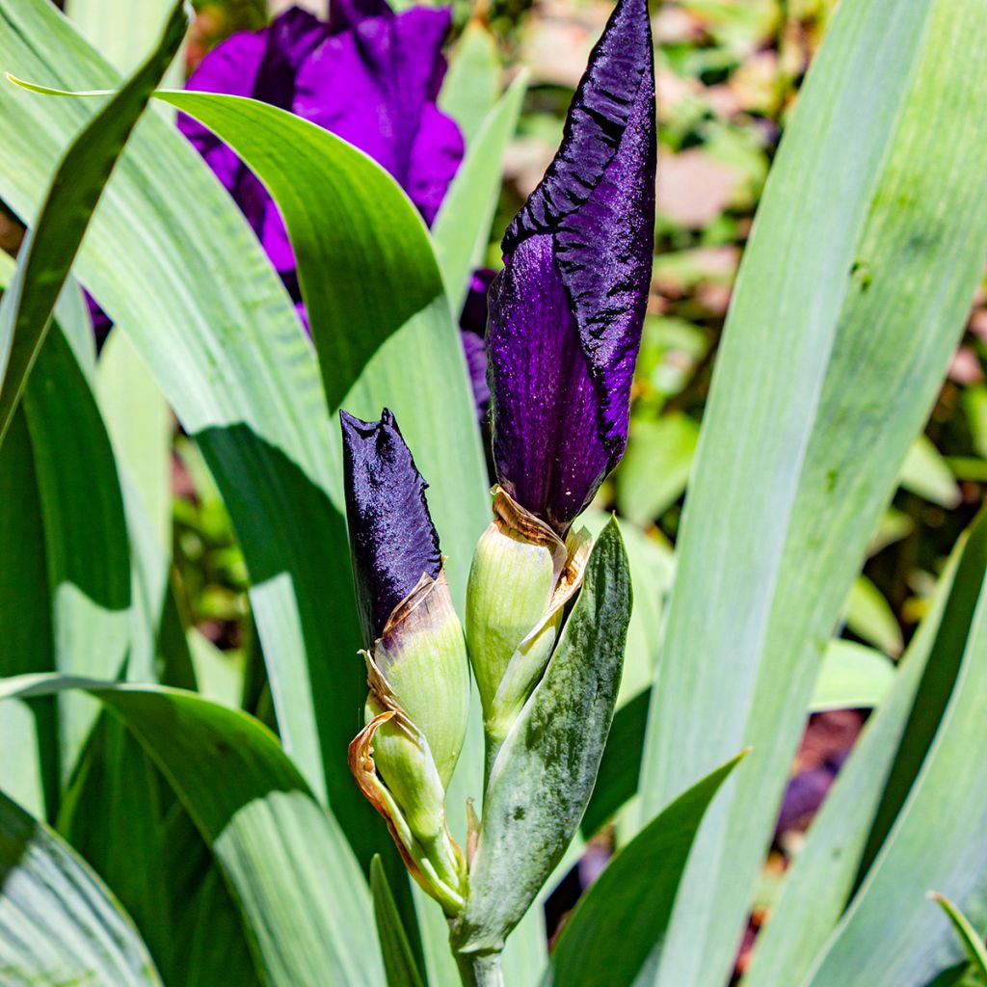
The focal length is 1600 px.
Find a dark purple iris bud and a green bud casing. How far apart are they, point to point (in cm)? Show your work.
Dark purple iris bud: pixel (385, 519), depth ≈ 27.7 cm
Green bud casing: pixel (417, 735), depth ≈ 28.5 cm
Gap in the image plane ≈ 3.9 cm
Depth gap = 28.5 − 27.7 = 0.8 cm
Distance = √(gap in the image plane² + depth gap²) = √(3.9² + 0.8²) = 4.0 cm
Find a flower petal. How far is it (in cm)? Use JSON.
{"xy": [257, 82], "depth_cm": 37.6}
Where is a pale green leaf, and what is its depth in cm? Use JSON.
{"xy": [476, 197], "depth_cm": 40.2}
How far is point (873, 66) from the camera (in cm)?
35.4
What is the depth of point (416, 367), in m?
0.347
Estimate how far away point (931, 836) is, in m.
0.372
